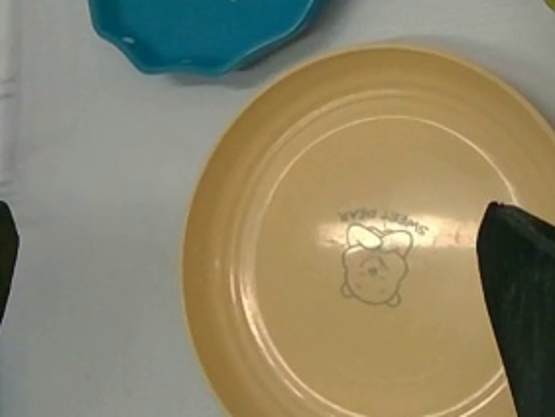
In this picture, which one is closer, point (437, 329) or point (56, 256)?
point (437, 329)

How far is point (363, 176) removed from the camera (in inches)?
14.85

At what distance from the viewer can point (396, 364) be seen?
14.23 inches

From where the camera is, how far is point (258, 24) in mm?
411

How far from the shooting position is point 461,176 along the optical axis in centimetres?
35.3

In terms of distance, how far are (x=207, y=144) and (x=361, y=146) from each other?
0.10m

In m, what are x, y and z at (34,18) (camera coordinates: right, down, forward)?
(-0.168, -0.130, 0.516)

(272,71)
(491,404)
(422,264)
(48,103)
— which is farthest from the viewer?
(48,103)

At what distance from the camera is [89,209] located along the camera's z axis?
47.0cm

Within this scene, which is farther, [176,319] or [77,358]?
[77,358]

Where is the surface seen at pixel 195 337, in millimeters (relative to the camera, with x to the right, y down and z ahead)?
(-41, 63, 392)

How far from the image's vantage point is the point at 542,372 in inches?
4.77

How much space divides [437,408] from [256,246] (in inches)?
4.57

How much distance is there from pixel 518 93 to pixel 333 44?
10.9 centimetres

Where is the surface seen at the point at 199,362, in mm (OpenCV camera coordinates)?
(-38, 74, 387)

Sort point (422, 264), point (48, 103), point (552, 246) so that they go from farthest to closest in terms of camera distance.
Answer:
point (48, 103) → point (422, 264) → point (552, 246)

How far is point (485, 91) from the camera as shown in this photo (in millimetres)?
335

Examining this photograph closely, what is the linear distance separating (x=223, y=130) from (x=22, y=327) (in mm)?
197

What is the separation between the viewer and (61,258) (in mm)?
476

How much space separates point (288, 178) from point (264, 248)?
0.04 metres

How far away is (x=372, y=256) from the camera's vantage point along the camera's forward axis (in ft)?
1.22

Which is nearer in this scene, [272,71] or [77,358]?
[272,71]

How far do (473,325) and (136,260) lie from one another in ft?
0.64
